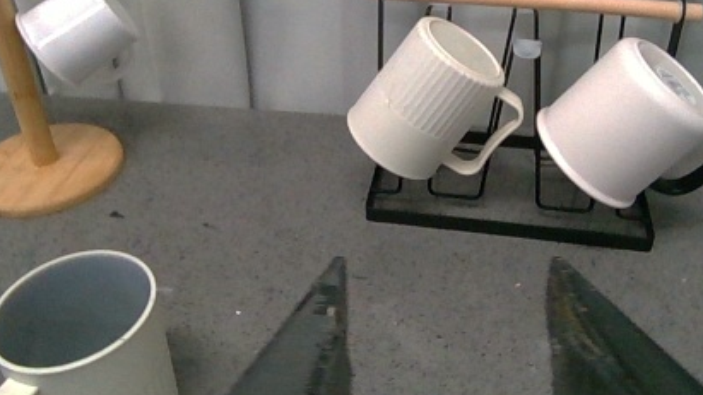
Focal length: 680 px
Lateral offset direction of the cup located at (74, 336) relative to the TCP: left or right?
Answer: left
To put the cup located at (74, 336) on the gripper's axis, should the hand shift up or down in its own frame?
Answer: down
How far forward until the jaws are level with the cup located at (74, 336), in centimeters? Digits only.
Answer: 20.0
